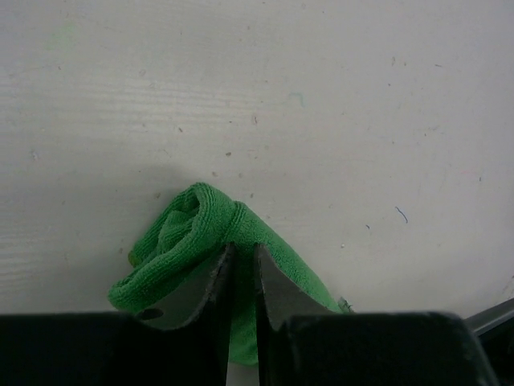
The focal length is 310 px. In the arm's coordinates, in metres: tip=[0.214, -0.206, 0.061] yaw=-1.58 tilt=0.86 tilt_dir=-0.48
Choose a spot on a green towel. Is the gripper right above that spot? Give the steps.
Green towel: pixel (181, 242)
Where the gripper would land: (244, 247)
Error right in the picture ~ -0.029 m
Error up in the picture ~ 0.004 m
Picture right, in the arm's axes = (cos(yaw), sin(yaw)) = (cos(-1.58), sin(-1.58)) = (-0.009, -1.000)
Picture up, in the arm's axes = (-sin(yaw), cos(yaw)) = (1.000, -0.009)
Move = error right * picture right + error up * picture up = -0.029 * (-0.009, -1.000) + 0.004 * (1.000, -0.009) = (0.004, 0.029) m
Goal = tip + move = (0.214, -0.206) + (0.004, 0.029) = (0.218, -0.177) m
Length of the move = sqrt(0.004**2 + 0.029**2) = 0.029 m
Lined up (within 0.02 m)? 0.029 >= 0.02, so no
